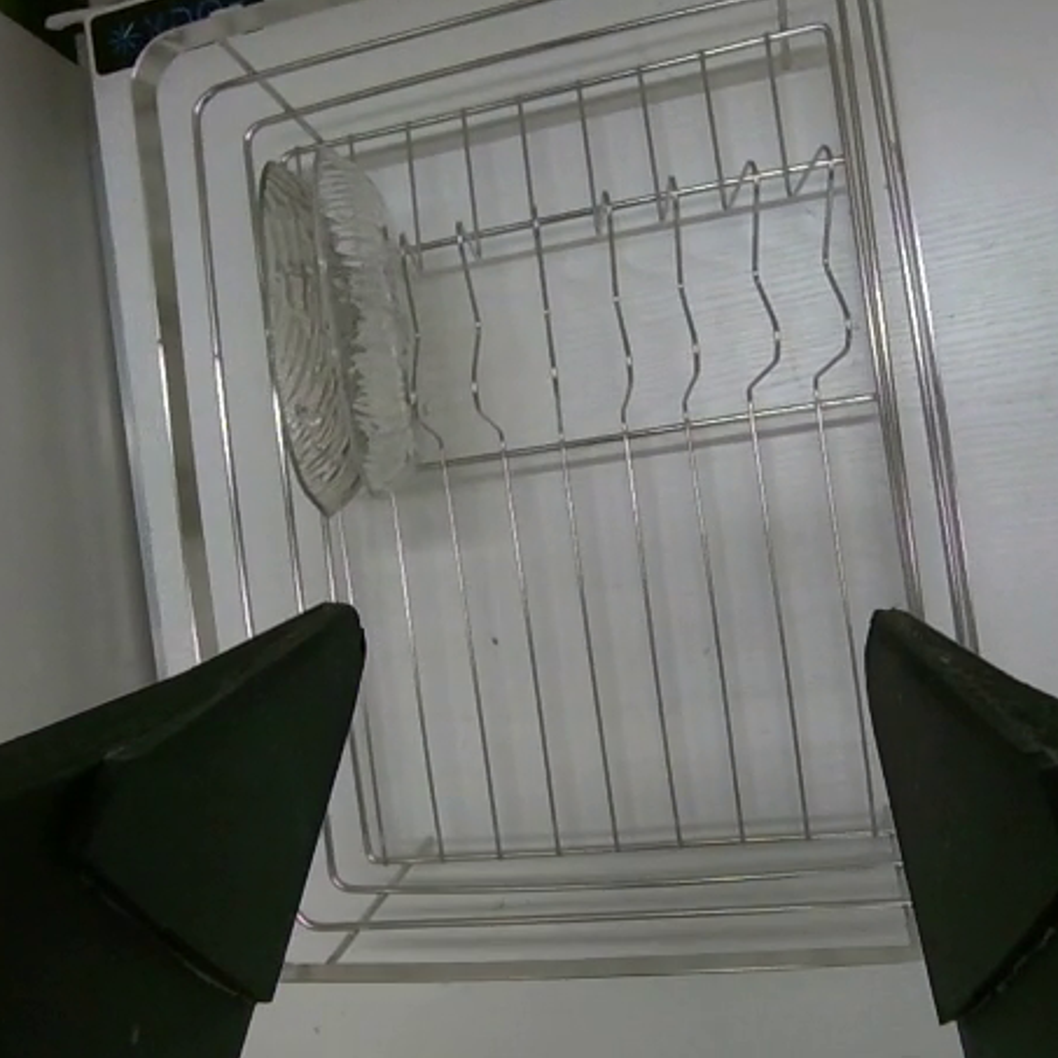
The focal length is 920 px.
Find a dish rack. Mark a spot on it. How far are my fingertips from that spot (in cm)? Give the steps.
Where the fingertips would meet: pixel (608, 628), depth ≈ 14.9 cm
Dish rack: pixel (608, 771), depth ≈ 45.4 cm
Ahead = object depth - fingertip depth = 45.4 - 14.9 = 30.5 cm
Right of the fingertips ≈ -1.1 cm
Down from the fingertips ≈ 10.5 cm
Total distance = sqrt(ahead^2 + right^2 + down^2) = sqrt(30.5^2 + (-1.1)^2 + 10.5^2) = 32.3 cm
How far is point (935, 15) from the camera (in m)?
0.421
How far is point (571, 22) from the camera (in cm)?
45.7
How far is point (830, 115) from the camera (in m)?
0.432
